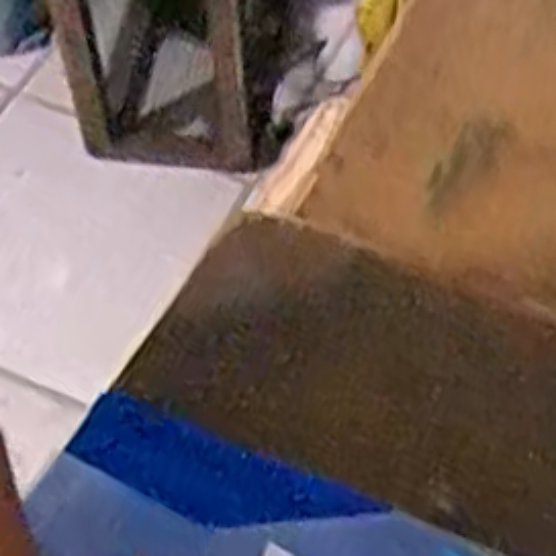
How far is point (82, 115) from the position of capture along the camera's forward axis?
166.1 centimetres

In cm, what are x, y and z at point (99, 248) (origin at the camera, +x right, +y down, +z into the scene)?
(-25.0, -4.3, 166.7)

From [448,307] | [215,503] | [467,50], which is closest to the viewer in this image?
[215,503]

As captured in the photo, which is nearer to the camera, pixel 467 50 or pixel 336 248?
pixel 336 248

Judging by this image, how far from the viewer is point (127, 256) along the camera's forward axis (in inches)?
65.46

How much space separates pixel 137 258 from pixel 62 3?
37.3 centimetres

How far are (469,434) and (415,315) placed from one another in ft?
0.247

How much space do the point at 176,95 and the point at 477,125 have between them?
93.1 centimetres

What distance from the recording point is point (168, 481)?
62.4cm

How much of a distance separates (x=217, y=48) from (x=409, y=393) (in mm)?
980

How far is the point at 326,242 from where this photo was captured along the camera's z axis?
70.6cm

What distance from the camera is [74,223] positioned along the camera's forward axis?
1.669 m

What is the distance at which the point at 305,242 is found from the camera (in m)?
0.709

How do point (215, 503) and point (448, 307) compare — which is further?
point (448, 307)

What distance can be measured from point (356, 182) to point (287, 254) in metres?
0.071

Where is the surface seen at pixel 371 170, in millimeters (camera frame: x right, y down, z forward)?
(60, -69, 745)

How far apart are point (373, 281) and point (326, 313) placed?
34mm

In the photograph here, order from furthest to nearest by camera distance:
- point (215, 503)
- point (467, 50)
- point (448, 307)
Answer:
point (467, 50) → point (448, 307) → point (215, 503)

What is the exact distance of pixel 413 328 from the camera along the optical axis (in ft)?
2.263

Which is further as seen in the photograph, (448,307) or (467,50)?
(467,50)

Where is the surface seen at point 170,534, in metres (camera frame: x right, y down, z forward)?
(-0.054, 0.130, 0.613)

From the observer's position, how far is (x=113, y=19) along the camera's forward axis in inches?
60.37

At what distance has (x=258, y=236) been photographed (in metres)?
0.713
